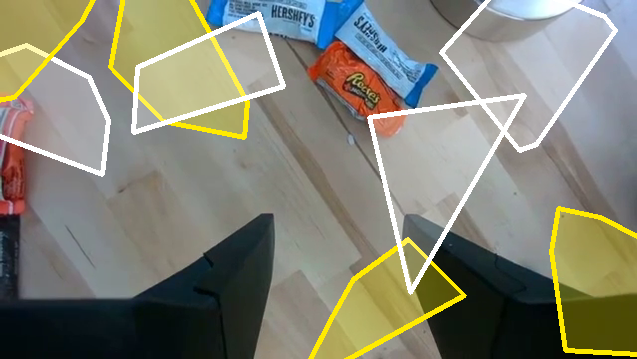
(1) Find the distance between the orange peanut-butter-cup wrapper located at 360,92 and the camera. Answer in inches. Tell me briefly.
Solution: Its depth is about 9 inches.
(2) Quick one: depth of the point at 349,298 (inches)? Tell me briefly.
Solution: About 10 inches.
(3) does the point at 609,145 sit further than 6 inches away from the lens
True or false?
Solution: true
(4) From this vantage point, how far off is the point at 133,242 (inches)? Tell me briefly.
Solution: Close to 9 inches.
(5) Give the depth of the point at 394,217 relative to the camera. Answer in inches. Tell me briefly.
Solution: Somewhere near 10 inches.
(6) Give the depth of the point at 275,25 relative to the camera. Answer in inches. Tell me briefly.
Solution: 9 inches from the camera.
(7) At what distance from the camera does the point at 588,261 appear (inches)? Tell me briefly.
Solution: The point at 588,261 sits about 10 inches away.
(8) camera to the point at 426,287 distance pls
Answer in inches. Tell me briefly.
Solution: That's 4 inches.
